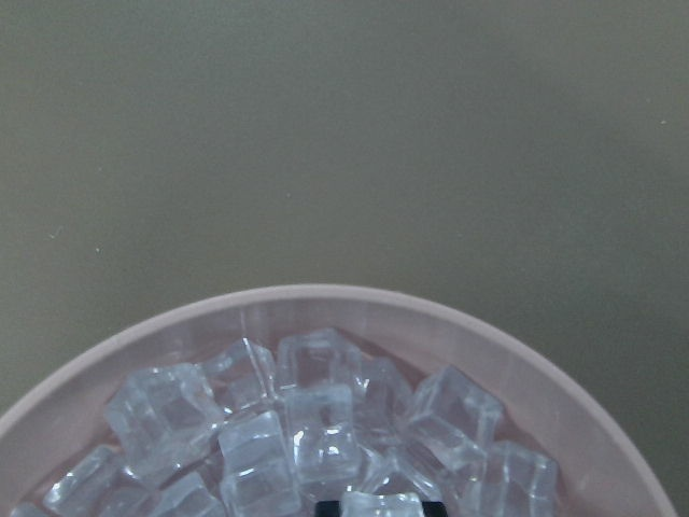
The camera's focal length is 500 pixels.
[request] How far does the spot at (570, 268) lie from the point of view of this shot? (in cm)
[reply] ~23.9 centimeters
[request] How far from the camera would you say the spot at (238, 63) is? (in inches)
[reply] ~9.4 inches
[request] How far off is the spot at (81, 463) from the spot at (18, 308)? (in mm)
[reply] ~98 millimeters
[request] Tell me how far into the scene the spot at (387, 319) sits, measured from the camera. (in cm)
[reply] ~15.7 centimeters
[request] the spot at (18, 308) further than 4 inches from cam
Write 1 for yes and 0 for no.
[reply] 1
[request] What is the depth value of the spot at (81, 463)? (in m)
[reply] ~0.148 meters
